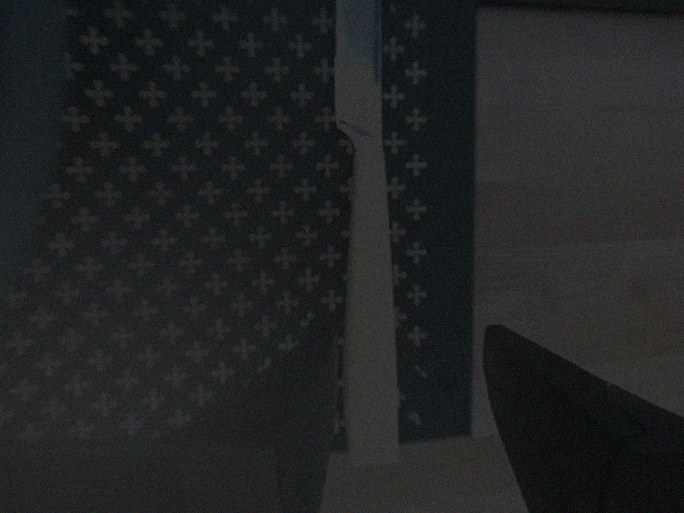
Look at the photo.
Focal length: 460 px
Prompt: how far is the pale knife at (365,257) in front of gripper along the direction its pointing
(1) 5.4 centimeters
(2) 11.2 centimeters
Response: 1

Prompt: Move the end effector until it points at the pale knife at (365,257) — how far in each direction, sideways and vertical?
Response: 1.0 centimeters left, 0.2 centimeters up.

